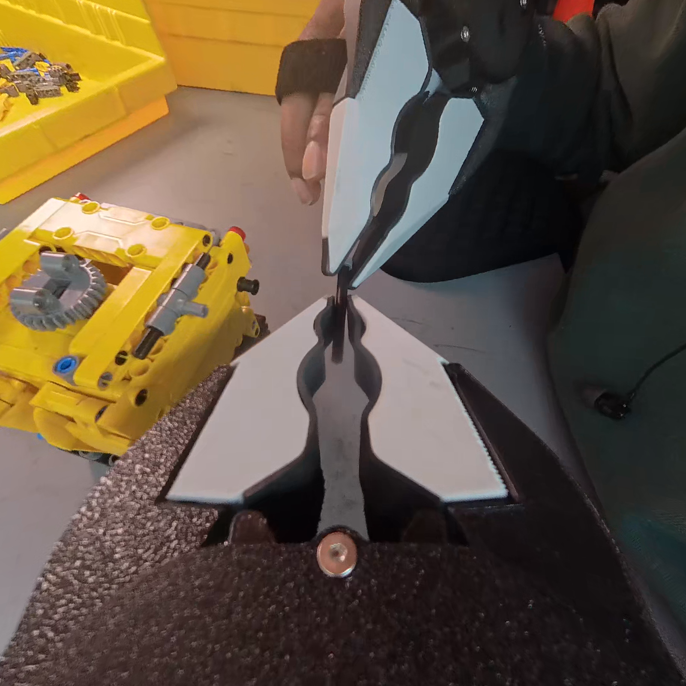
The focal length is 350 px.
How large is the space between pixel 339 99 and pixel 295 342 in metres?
0.097

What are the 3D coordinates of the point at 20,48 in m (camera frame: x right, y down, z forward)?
(-0.405, -0.371, 0.430)

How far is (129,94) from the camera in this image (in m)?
0.313

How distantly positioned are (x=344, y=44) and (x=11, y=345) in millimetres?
175

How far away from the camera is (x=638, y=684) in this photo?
0.135 ft

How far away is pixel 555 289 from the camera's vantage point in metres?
0.258

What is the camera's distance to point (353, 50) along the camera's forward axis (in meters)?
0.122

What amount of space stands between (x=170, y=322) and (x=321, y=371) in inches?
2.22

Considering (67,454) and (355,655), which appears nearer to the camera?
(355,655)

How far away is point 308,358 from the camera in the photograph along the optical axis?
3.90 inches

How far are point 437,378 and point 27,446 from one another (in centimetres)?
23.3

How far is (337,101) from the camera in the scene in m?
0.131

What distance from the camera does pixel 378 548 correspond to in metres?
0.054

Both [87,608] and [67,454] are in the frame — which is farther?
[67,454]

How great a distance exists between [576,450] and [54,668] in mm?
231

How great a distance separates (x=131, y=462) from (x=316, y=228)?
9.84 inches

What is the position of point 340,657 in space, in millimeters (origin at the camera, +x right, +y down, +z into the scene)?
(0, 38, 43)

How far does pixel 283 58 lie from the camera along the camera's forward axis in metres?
0.163

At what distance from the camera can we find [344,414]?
0.683 ft

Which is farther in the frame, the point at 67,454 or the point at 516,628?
the point at 67,454

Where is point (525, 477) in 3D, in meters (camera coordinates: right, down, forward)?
(0.036, 0.026, 0.068)
